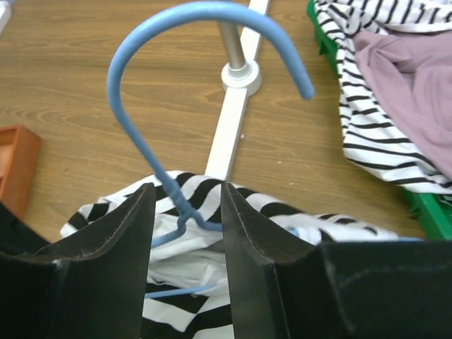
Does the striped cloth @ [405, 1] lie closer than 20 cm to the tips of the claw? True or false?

False.

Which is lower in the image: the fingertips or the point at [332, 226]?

The point at [332, 226].

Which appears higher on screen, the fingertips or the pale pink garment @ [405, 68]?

The pale pink garment @ [405, 68].

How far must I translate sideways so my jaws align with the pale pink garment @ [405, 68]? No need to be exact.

Right 0.26 m.

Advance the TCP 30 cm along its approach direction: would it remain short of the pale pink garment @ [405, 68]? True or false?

False.

